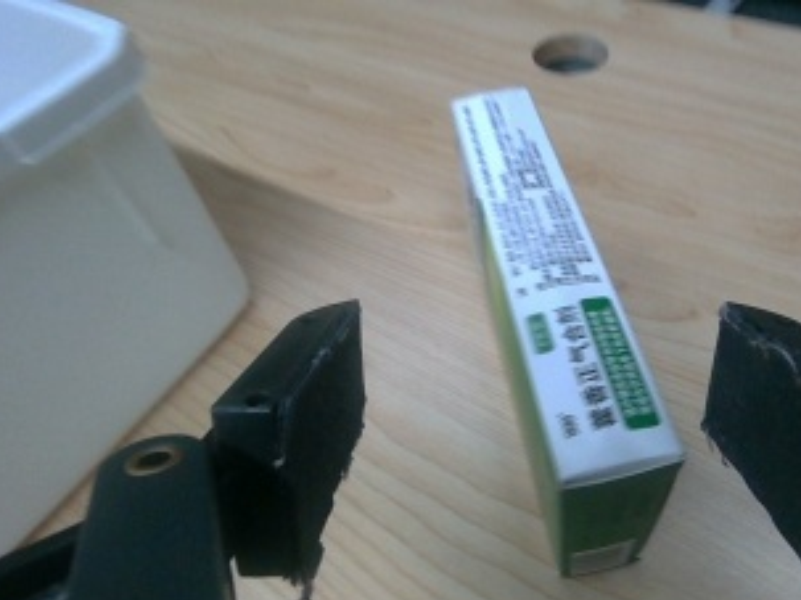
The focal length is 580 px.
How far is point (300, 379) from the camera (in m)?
0.074
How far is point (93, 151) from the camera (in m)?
0.176
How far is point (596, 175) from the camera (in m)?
0.307
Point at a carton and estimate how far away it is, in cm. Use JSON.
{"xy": [561, 344], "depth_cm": 13.6}
